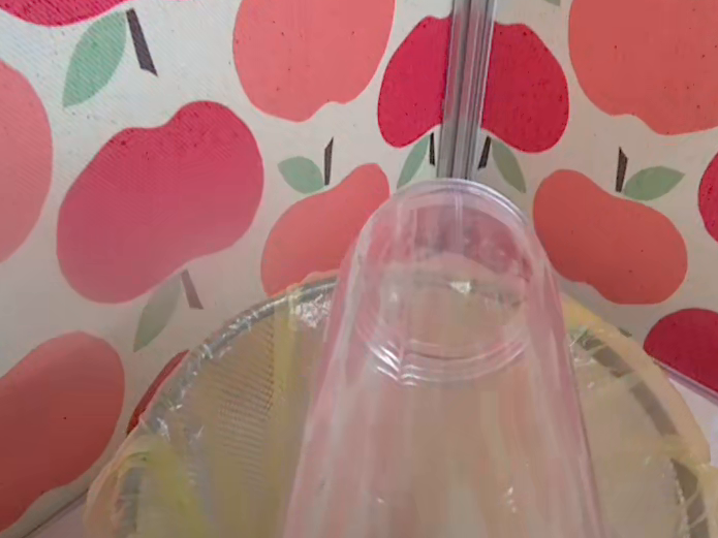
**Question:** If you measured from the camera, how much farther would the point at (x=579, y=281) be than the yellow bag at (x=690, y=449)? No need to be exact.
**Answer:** 53 centimetres behind.

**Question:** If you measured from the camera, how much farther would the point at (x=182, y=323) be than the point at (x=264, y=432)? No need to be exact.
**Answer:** 27 centimetres behind.

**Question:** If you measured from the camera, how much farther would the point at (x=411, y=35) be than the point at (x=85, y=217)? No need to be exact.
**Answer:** 19 centimetres behind.

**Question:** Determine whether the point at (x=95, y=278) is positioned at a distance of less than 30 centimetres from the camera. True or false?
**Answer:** false

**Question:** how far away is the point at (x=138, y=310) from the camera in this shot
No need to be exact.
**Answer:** The camera is 59 centimetres from the point at (x=138, y=310).

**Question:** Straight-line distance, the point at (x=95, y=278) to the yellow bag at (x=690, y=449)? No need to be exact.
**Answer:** I get 43 centimetres.

